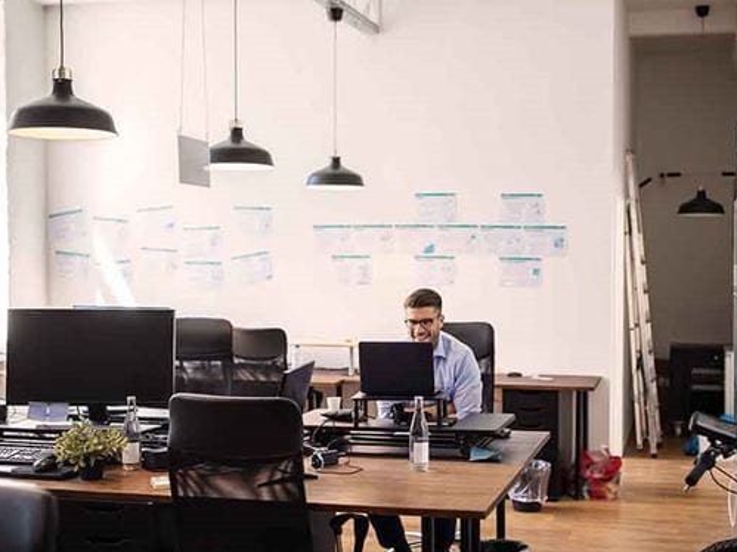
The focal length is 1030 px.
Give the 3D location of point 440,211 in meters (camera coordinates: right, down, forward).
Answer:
(0.52, -0.46, 7.47)

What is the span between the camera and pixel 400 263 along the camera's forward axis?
7.53m

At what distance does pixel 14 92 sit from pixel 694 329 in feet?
21.2

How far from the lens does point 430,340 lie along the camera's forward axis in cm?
488

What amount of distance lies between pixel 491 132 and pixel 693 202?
253 centimetres

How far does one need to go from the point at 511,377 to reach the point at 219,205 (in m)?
2.62

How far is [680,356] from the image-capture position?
30.0ft

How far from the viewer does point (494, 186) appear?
736cm

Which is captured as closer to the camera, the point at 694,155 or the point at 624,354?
the point at 624,354

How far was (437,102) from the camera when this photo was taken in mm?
7469

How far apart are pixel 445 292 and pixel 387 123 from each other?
1.31m

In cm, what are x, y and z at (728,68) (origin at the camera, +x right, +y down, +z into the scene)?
(347, -200, 979)

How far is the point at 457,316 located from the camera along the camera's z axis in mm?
7456

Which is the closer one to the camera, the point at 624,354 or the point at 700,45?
the point at 624,354

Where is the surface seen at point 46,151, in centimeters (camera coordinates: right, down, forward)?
(-251, -97, 833)

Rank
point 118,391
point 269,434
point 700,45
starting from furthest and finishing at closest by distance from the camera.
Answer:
1. point 700,45
2. point 118,391
3. point 269,434

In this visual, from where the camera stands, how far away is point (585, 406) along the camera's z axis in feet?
22.0

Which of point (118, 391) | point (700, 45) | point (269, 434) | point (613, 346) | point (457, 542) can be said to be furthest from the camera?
point (700, 45)

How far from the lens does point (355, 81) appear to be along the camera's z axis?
763 centimetres

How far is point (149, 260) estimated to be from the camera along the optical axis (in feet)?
26.5

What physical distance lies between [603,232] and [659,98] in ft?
11.2

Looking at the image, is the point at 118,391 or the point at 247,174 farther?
the point at 247,174

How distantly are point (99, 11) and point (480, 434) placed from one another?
5.52 meters
